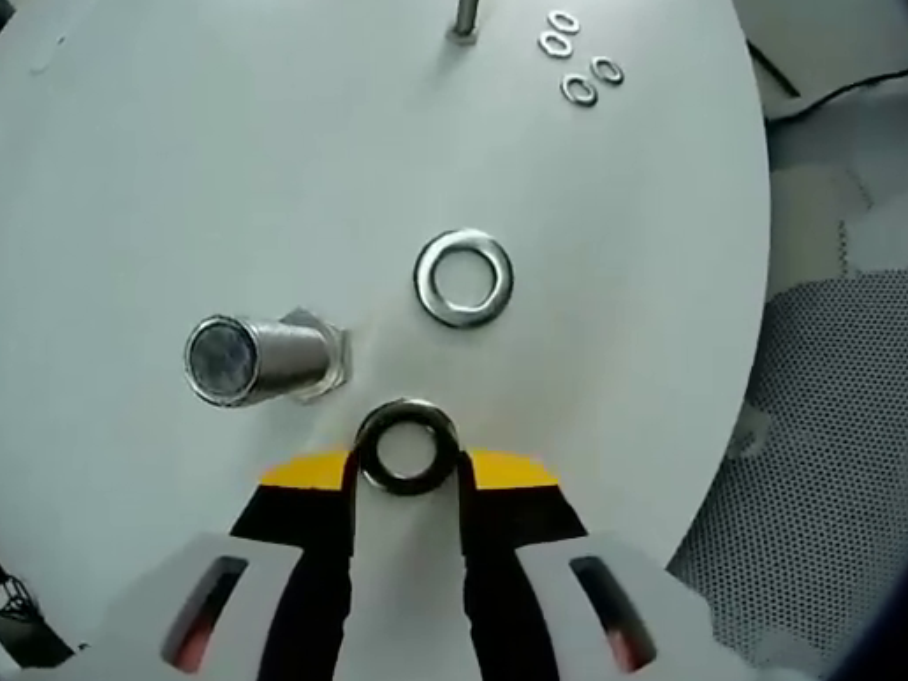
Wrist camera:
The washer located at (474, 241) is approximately 36 mm in width.
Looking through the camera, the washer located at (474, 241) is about 134 mm away.
